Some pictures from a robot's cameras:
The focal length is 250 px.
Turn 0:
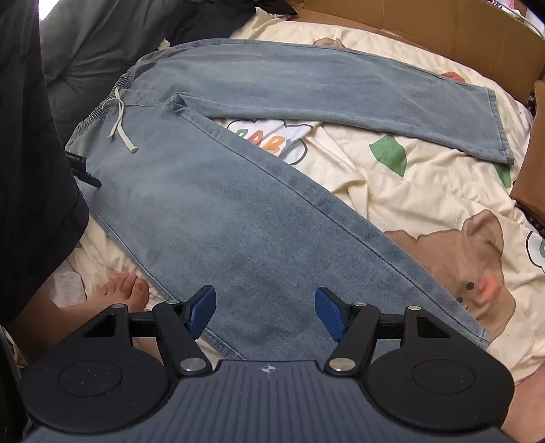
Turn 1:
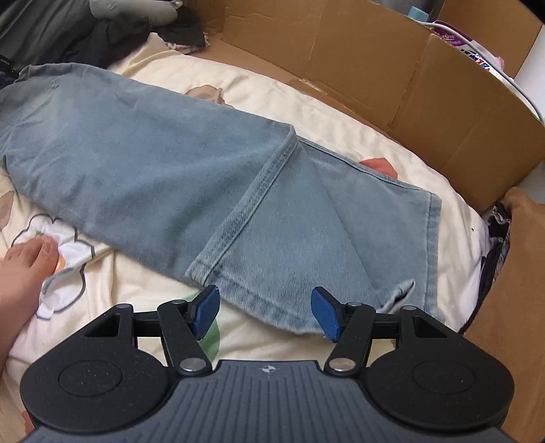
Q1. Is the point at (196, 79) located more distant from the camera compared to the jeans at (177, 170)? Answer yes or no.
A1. Yes

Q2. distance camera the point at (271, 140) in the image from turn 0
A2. 36 centimetres

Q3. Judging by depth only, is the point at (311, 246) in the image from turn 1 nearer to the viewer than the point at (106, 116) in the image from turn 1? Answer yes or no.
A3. Yes

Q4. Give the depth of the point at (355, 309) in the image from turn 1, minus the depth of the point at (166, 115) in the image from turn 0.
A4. -34 centimetres

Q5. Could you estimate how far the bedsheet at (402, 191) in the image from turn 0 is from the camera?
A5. 29 centimetres

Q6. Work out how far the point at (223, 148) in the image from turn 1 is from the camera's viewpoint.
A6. 29 centimetres

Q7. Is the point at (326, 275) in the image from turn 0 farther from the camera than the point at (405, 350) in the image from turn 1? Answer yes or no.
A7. Yes

